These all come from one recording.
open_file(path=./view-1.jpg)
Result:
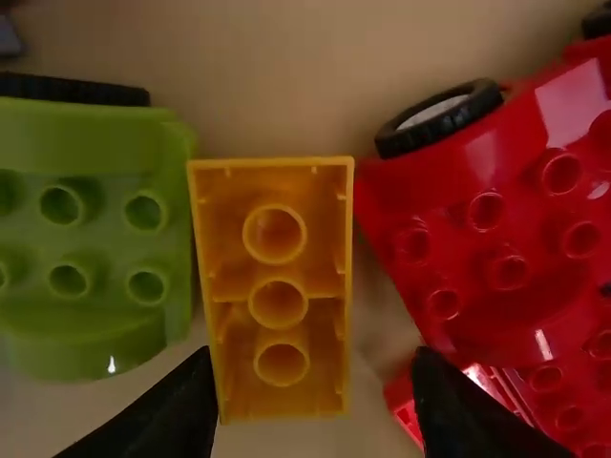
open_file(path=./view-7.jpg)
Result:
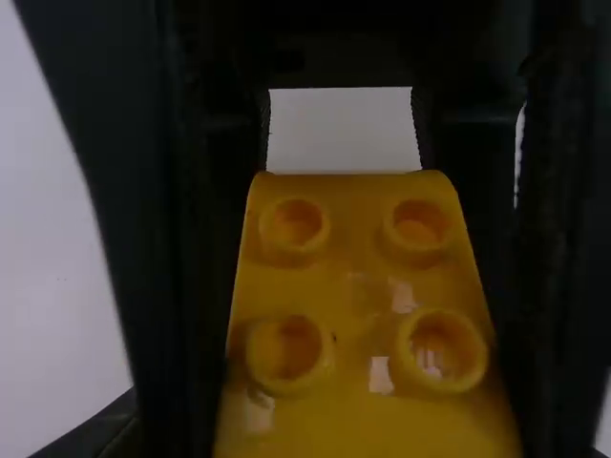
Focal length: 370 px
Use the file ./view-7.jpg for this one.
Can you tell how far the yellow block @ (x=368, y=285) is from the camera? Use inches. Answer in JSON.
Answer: {"value_in": 1.9}
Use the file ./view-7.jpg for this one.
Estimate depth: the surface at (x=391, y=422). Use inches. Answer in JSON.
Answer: {"value_in": 1.6}
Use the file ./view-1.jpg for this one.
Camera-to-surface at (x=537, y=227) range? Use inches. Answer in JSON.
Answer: {"value_in": 3.2}
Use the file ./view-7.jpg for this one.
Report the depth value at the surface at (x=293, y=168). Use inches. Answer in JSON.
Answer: {"value_in": 6.0}
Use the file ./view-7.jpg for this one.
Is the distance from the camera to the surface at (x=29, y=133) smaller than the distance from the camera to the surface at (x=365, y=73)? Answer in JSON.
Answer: {"value": false}
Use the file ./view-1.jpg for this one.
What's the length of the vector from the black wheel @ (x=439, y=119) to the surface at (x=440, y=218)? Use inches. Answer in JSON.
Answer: {"value_in": 0.8}
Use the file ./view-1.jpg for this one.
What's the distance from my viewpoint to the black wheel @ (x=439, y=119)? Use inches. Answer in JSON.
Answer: {"value_in": 2.9}
